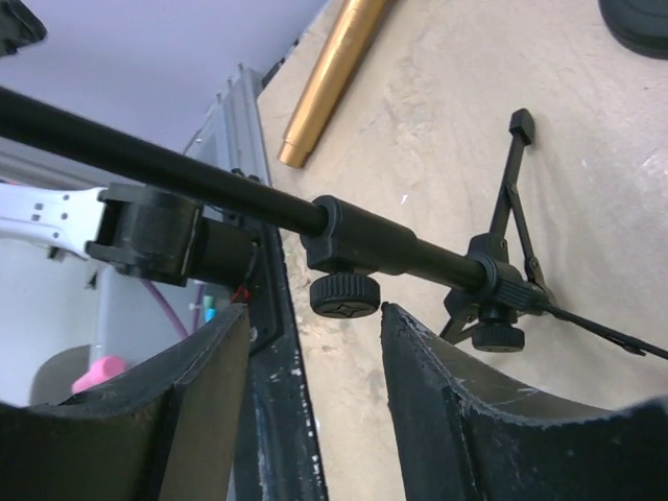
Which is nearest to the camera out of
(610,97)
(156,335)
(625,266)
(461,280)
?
(461,280)

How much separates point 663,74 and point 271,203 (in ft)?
0.707

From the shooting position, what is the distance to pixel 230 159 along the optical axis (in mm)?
573

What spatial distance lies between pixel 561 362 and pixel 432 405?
6.73 inches

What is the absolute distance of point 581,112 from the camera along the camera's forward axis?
0.253m

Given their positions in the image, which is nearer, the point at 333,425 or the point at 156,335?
the point at 333,425

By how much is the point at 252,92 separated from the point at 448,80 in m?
0.325

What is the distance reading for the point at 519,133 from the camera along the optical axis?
267 millimetres

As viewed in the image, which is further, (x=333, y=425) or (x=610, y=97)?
(x=333, y=425)

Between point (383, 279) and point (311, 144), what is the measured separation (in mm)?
168

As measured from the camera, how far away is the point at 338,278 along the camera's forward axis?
0.141 metres

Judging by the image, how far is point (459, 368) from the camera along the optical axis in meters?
0.090

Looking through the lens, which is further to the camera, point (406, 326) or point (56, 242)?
point (56, 242)

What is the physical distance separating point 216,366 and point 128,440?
0.040m

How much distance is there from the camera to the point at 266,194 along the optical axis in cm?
13.2

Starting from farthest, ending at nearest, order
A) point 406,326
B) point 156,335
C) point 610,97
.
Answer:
point 156,335 → point 610,97 → point 406,326

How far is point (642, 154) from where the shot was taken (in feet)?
0.739

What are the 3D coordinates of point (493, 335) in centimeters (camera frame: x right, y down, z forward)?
(6.8, 3.6, 19.5)

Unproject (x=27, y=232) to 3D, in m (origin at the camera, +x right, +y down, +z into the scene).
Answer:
(-0.270, -0.016, 0.386)

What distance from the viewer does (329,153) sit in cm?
42.6

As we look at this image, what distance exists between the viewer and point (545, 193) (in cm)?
25.8

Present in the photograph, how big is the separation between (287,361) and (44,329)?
5.608ft

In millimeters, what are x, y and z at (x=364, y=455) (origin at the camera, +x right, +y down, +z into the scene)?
(21, 140, 308)
